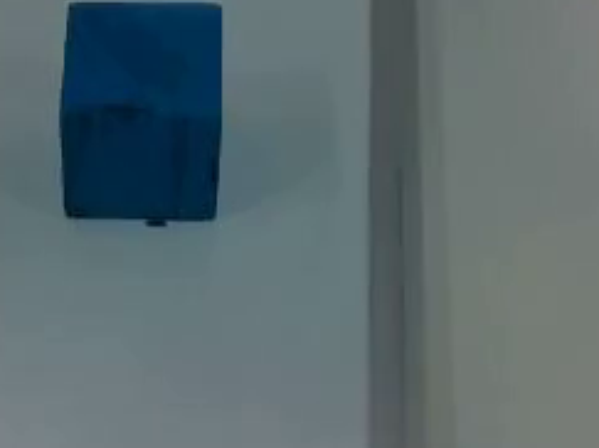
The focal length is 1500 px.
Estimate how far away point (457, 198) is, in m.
0.492
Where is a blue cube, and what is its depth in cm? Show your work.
Location: (144, 62)
Opposite edges: (140, 3), (140, 217)
Size in the image = 217 - 3 = 214 px
Physical size: about 6.8 cm
Depth = focal length * physical size / size in the image = 1500 * 6.8 / 214 = 47.7 cm
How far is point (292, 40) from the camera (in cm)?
53.8
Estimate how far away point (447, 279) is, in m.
0.470
